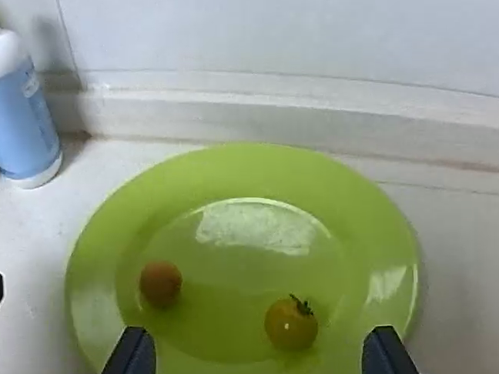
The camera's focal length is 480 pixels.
Viewing this photo upside down, on which side of the small brown fruit at (160, 282) does the yellow tomato at (291, 324) appear: left or right?
Left

Scanning the photo from the right edge inward, does the yellow tomato at (291, 324) show up later than the small brown fruit at (160, 282)?
No

